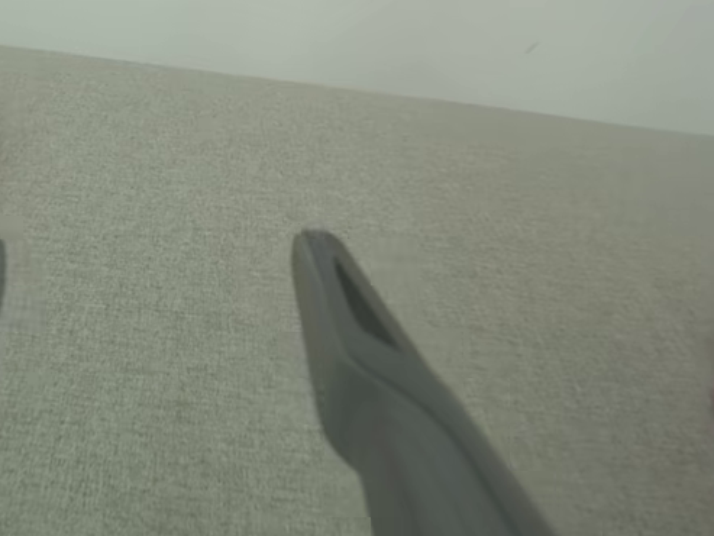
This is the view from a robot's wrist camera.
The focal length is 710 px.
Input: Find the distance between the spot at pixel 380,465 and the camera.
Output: 8.3 centimetres or so.
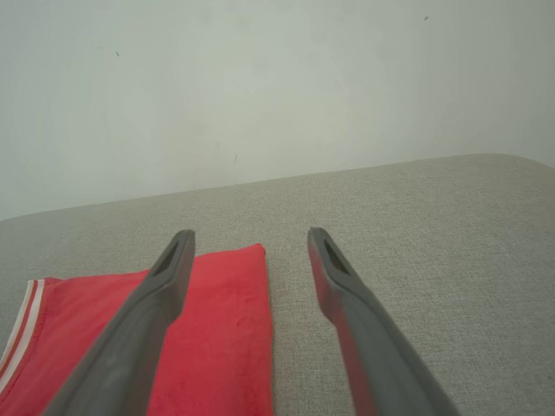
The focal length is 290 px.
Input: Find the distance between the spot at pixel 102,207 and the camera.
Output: 47.6 centimetres or so.
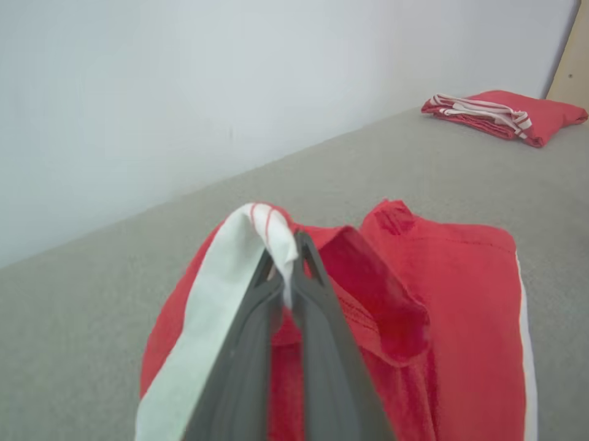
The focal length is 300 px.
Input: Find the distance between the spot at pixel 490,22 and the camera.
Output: 77.9 centimetres or so.
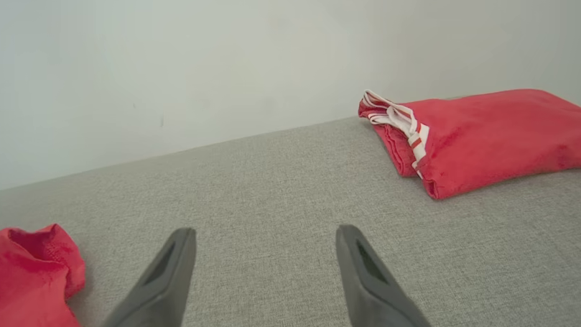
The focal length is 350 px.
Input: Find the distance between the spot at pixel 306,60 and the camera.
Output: 57.6 centimetres or so.
